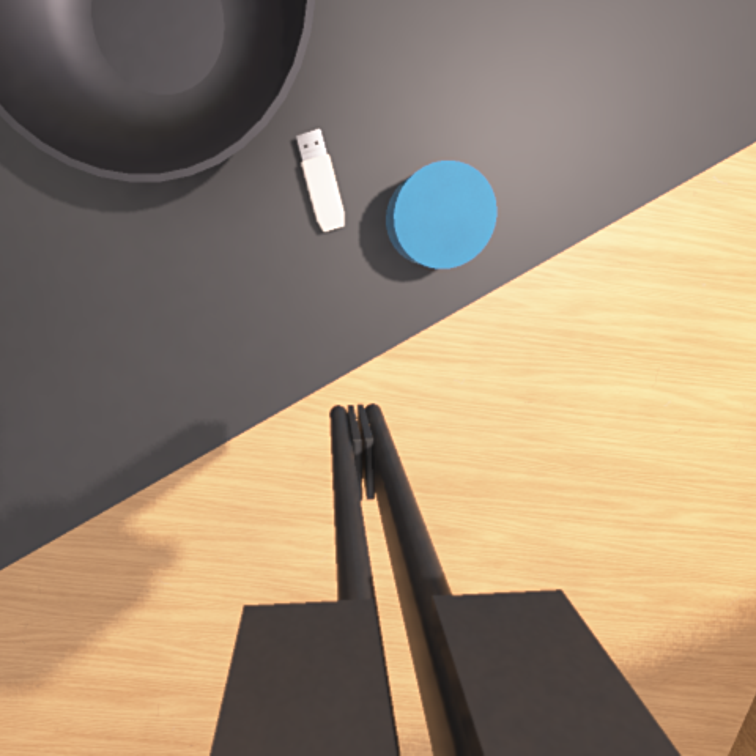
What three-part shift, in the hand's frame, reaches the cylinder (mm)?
right: 44, then up: 68, then forward: 93
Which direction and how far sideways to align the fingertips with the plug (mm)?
left: 11
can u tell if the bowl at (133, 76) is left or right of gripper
left
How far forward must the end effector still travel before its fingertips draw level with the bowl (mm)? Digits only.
118
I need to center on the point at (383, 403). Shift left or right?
right
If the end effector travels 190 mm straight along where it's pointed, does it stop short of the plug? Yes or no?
no
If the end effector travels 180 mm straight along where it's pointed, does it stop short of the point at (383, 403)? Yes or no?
no
